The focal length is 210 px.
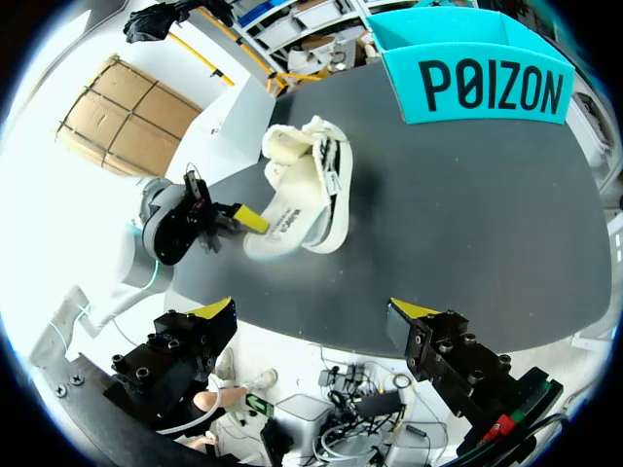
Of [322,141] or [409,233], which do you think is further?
[322,141]

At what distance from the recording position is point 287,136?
0.283 metres

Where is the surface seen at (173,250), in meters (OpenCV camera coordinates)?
(-0.180, 0.025, 0.222)

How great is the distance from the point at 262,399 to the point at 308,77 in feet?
9.242

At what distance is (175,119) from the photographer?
114.3cm

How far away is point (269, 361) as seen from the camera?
1.100m

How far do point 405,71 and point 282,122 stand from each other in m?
0.391

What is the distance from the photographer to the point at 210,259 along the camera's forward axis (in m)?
0.490

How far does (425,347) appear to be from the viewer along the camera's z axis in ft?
0.201

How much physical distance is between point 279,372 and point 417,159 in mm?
1288

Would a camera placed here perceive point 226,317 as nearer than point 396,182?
Yes

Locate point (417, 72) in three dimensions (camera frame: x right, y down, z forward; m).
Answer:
(0.152, -0.233, 0.205)

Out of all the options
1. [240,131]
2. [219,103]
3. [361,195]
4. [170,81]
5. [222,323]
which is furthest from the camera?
[170,81]

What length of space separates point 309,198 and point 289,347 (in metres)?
1.084

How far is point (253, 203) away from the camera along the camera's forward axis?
1.511 ft

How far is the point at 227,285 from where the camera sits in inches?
16.65

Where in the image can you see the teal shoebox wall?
(488, 84)

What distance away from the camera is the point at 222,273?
445 millimetres
